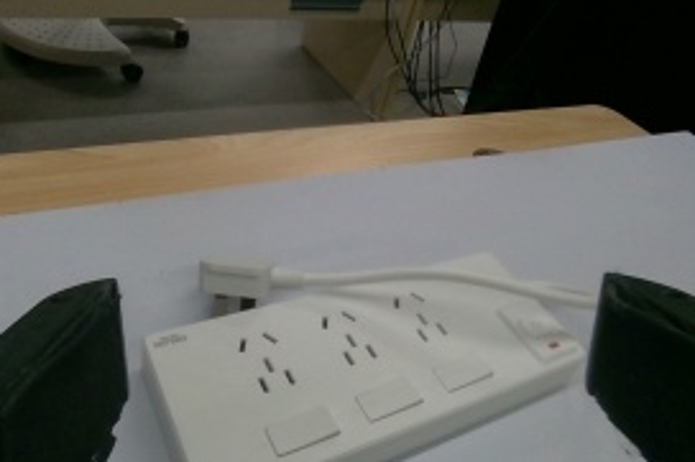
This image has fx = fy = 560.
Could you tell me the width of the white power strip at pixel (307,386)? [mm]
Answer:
89 millimeters
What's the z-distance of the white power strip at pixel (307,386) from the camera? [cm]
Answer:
25 centimeters
